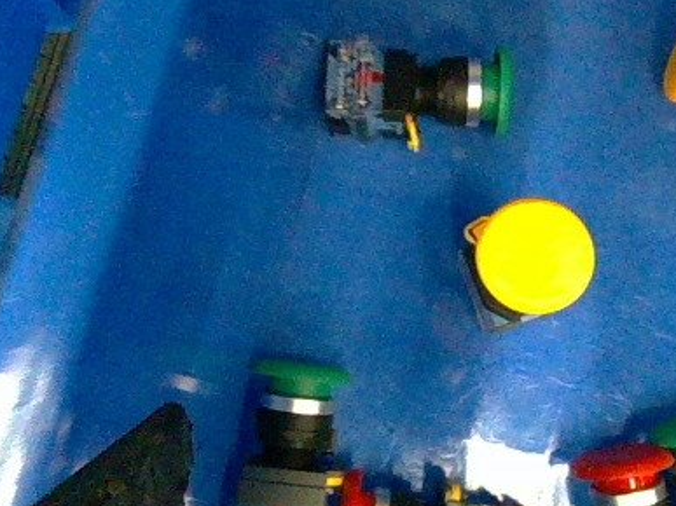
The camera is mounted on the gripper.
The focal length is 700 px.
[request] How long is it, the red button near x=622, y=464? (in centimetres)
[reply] 3.4 cm
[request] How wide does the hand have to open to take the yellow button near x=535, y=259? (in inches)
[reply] 1.4 in
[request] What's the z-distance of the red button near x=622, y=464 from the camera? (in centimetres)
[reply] 23.8 cm
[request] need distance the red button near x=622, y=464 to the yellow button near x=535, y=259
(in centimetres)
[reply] 8.4 cm
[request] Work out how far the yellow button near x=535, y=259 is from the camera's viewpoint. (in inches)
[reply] 8.2 in
